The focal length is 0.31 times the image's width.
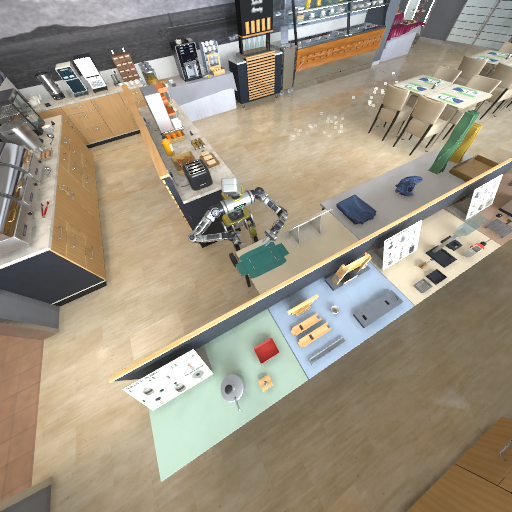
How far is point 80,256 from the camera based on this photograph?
7.296 ft

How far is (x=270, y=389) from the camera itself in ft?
3.94

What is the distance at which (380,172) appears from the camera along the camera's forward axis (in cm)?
346.8

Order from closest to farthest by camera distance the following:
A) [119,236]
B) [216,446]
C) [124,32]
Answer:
[216,446] → [119,236] → [124,32]

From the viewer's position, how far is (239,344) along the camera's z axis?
135.2cm

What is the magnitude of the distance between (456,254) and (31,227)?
4.13m

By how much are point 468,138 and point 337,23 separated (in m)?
6.89

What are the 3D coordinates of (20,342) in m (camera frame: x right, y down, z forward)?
(-2.875, 1.056, 2.242)

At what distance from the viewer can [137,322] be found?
228.1 centimetres

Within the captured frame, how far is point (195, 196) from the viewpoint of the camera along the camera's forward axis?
2082mm

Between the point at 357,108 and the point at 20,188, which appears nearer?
the point at 20,188

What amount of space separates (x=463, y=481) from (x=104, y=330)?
11.553 feet

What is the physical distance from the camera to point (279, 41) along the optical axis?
5127 millimetres

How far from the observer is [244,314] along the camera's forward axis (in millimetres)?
1294

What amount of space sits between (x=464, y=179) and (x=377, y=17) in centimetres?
753.1

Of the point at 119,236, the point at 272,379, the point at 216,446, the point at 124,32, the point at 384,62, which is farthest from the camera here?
the point at 384,62

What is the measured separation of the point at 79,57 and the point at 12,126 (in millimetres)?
2415

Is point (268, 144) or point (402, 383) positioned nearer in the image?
point (402, 383)

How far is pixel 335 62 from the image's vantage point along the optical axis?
567.4cm

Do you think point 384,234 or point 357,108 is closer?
point 384,234

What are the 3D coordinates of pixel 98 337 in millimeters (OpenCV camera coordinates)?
(-1900, 983, 2216)

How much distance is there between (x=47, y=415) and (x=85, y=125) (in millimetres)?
5529

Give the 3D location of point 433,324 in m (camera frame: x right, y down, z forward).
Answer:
(1.996, 0.770, 2.065)
